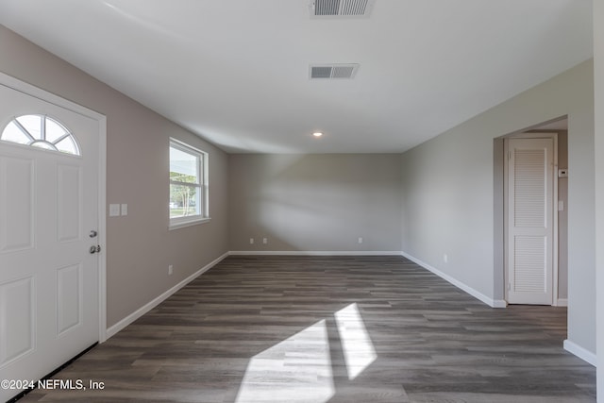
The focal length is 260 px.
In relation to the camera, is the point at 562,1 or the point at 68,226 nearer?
the point at 562,1

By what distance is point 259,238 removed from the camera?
618 centimetres

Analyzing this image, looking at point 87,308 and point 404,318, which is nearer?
point 87,308

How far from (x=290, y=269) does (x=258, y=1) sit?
4.26 m

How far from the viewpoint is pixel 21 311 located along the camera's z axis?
5.76 ft

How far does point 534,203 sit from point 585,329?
1.58 meters

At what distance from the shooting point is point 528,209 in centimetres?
320

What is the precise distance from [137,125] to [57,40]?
1.16 metres

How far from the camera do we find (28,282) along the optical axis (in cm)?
180

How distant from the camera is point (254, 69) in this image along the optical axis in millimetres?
2172

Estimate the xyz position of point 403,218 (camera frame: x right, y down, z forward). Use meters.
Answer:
(2.37, 0.40, 6.05)

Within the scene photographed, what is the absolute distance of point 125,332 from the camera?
8.48ft

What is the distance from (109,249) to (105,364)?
98cm

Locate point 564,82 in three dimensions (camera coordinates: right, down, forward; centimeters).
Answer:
(228, -103, 225)

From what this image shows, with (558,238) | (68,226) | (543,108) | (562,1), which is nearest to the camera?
(562,1)

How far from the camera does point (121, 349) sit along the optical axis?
90.4 inches

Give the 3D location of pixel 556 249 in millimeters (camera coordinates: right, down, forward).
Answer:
(3105, 588, 3168)

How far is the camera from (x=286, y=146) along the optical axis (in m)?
5.28

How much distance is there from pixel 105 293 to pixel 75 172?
113cm

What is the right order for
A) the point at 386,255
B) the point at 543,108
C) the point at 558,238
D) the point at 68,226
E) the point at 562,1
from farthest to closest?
1. the point at 386,255
2. the point at 558,238
3. the point at 543,108
4. the point at 68,226
5. the point at 562,1

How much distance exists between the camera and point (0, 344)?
1.64 m

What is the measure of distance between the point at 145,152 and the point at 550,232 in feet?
16.3

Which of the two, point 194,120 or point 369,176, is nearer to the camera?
point 194,120
